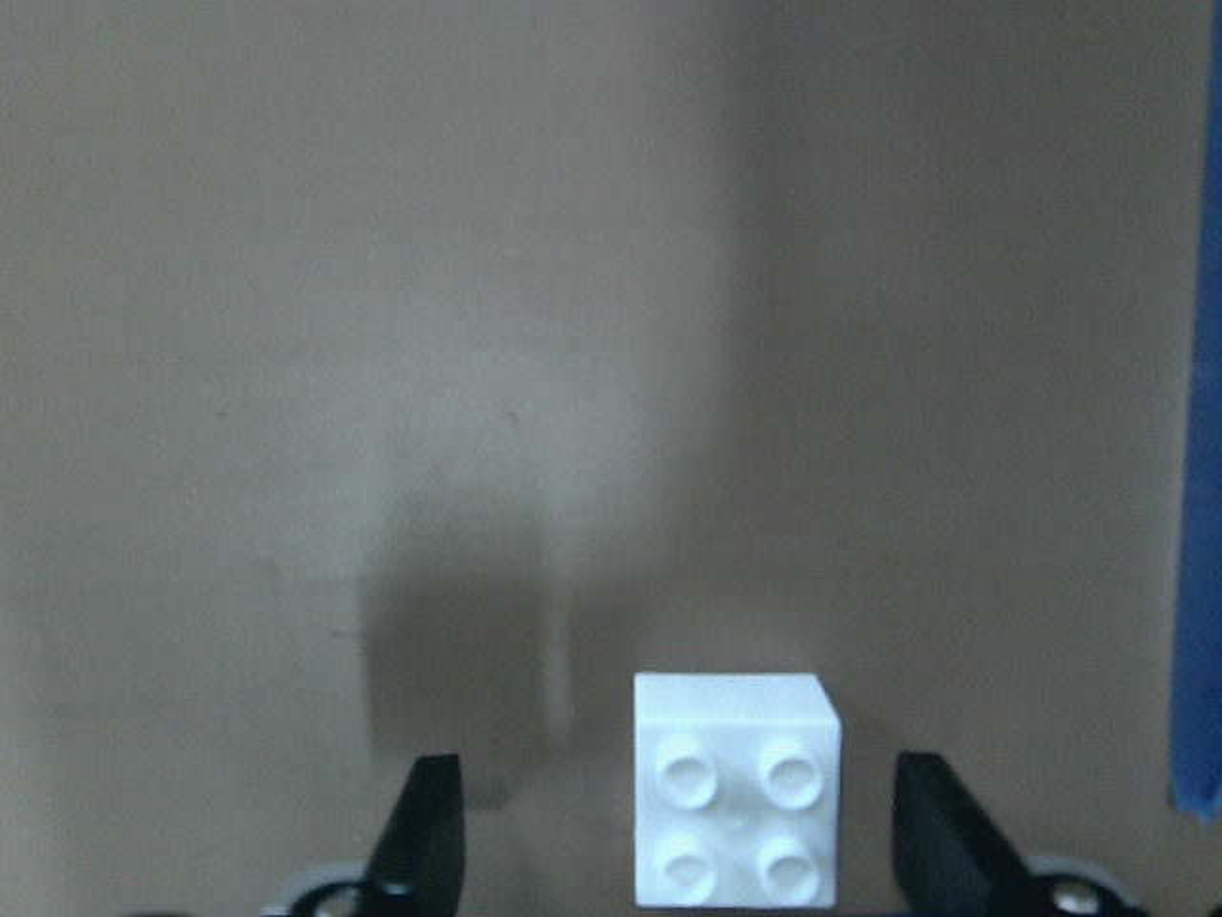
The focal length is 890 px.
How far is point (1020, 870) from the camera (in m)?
0.110
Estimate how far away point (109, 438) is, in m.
0.148
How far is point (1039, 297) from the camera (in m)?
0.141
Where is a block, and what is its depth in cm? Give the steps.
Position in the image: (736, 749)
Edge pixels: (637, 789), (837, 792)
Size in pixels = √((837 - 637)² + (792 - 789)²) = 200 px
Physical size ≈ 3.1 cm
Depth = focal length × physical size / size in pixels = 890 × 3.1 / 200 = 13.8 cm
